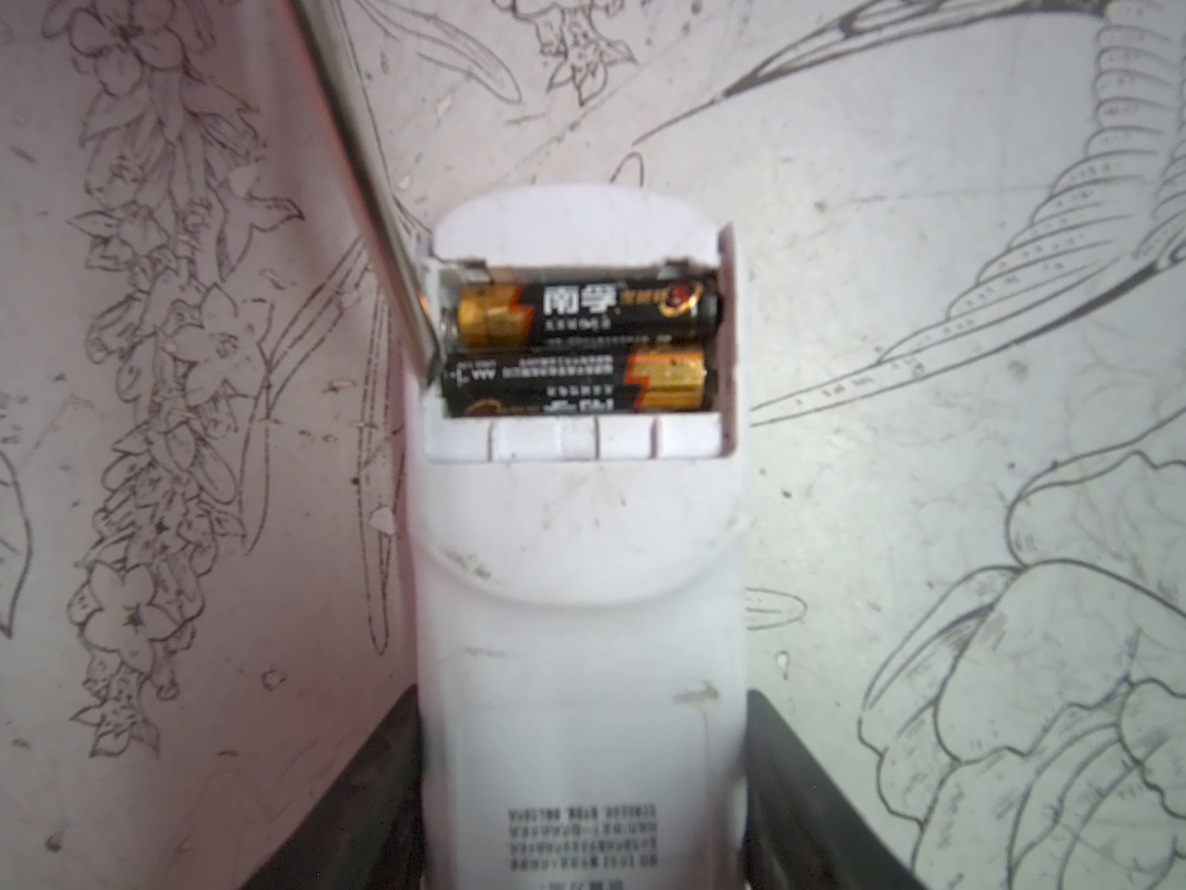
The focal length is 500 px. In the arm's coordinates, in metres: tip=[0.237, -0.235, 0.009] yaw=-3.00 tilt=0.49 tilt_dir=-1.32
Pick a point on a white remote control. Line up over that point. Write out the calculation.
White remote control: at (577, 601)
Going straight down, the gripper lands at: (579, 724)
Error right in the image ~ 0.001 m
Error up in the image ~ 0.026 m
Image right, in the arm's axes = (cos(yaw), sin(yaw)) = (cos(-3.00), sin(-3.00)) = (-0.990, -0.141)
Image up, in the arm's axes = (-sin(yaw), cos(yaw)) = (0.141, -0.990)
Move = error right * image right + error up * image up = 0.001 * (-0.990, -0.141) + 0.026 * (0.141, -0.990) = (0.003, -0.026) m
Target = tip + move = (0.237, -0.235) + (0.003, -0.026) = (0.240, -0.261) m
Distance to move = sqrt(0.003**2 + (-0.026)**2) = 0.026 m
Already lined up (within 0.02 m)? 0.026 >= 0.02, so no
